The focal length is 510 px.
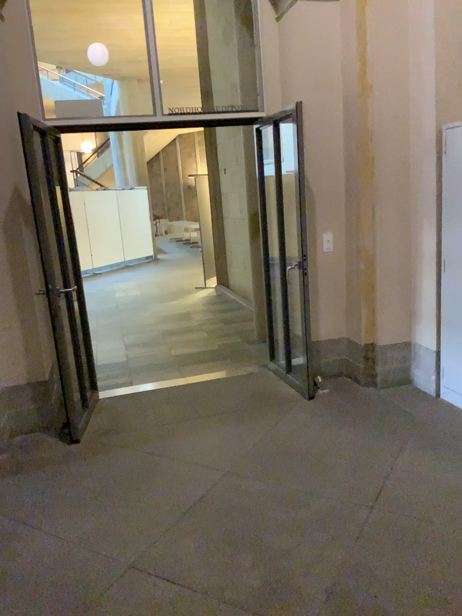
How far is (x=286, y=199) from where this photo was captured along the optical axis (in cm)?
408

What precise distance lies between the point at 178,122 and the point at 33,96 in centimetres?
108

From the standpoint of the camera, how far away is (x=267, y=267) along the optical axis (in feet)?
15.1

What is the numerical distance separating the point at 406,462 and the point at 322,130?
2.42 m

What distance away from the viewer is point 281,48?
4070 mm

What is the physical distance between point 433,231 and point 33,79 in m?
3.03

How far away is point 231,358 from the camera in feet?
16.1

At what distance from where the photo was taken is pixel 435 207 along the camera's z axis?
356 cm

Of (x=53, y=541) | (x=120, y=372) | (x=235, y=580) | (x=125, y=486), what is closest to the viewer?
(x=235, y=580)

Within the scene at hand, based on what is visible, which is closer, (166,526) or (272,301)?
(166,526)

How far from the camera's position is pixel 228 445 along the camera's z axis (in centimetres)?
325

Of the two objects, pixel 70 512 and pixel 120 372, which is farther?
pixel 120 372

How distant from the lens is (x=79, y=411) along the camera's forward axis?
3875 mm

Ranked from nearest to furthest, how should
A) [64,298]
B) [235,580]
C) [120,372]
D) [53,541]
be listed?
[235,580] < [53,541] < [64,298] < [120,372]

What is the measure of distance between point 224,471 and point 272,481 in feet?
0.98

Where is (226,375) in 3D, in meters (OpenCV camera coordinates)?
(-0.03, 0.65, 4.48)

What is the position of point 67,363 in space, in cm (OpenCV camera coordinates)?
(-108, 41, 340)

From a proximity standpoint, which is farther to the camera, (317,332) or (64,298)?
(317,332)

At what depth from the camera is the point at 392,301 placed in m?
3.85

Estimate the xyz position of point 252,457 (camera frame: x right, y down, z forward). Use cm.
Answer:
(14, 94, 308)

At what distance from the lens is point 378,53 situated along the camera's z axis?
3607 mm

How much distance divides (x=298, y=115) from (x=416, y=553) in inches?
120

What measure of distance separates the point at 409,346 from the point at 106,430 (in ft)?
7.69
